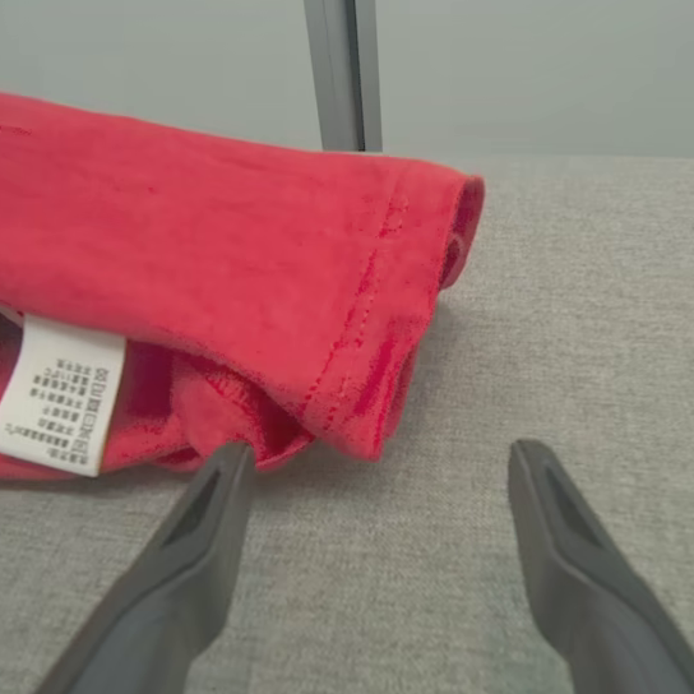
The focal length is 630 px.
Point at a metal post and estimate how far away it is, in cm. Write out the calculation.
Pixel: (332, 21)
Endpoints: (307, 23), (374, 19)
Size in the image = sqrt((374 - 307)**2 + (23 - 19)**2) = 67 px
Physical size ~ 6.4 cm
Depth = focal length * physical size / size in the image = 630 * 6.4 / 67 = 60.2 cm
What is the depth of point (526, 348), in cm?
17.0
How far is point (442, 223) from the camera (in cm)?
13.0
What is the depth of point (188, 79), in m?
0.640
